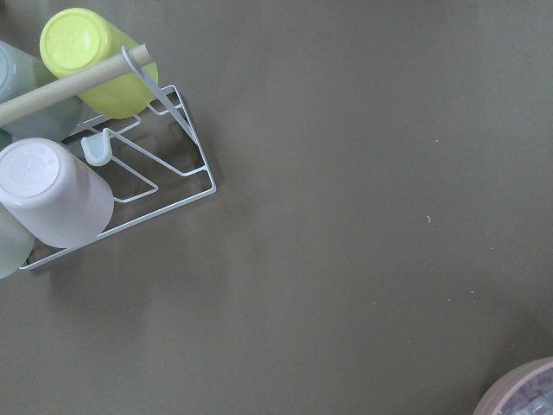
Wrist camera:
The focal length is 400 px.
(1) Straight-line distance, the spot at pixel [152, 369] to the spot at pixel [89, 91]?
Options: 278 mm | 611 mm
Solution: 278 mm
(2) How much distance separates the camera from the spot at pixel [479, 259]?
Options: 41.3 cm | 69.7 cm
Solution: 41.3 cm
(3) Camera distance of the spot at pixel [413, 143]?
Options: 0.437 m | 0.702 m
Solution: 0.437 m
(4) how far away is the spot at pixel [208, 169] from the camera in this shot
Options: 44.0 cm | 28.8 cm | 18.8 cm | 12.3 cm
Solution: 44.0 cm
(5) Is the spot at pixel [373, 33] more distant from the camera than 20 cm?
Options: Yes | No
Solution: Yes
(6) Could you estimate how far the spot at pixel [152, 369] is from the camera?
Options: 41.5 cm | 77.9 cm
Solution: 41.5 cm
